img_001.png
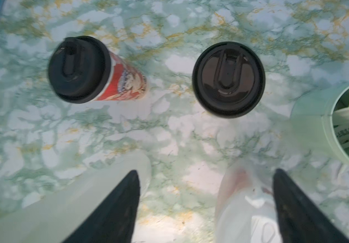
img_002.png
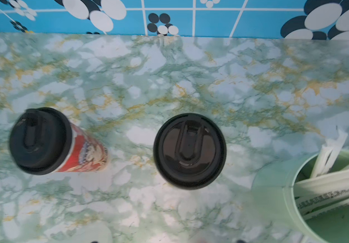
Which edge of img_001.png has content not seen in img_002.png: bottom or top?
bottom

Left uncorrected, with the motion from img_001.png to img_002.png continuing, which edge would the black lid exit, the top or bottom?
bottom

